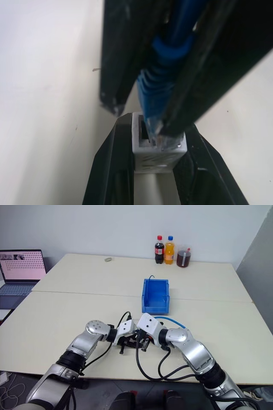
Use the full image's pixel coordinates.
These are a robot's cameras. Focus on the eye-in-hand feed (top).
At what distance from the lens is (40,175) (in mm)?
88

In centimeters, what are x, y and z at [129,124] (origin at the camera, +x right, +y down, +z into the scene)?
(-0.3, 0.9, 7.5)

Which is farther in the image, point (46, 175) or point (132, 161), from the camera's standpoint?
point (46, 175)

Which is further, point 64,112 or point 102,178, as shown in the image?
point 64,112

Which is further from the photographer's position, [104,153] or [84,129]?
[84,129]

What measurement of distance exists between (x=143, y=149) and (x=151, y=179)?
0.031 m

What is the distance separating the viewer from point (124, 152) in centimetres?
6.2

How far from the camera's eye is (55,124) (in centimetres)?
10.3

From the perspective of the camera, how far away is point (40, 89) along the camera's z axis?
115mm

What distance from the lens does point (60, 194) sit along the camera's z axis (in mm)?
84

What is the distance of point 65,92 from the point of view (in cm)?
11.5

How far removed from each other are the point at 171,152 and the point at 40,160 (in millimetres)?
73

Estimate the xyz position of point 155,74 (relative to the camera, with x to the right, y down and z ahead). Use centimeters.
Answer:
(0.6, -0.9, 5.2)

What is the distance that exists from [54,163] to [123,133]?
0.165 ft

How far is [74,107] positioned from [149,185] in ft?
0.217

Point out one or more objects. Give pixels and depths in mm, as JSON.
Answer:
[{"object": "white coupler", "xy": [159, 151], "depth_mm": 63}]

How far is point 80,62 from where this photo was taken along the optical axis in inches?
5.09

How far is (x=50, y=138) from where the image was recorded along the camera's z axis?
99 millimetres
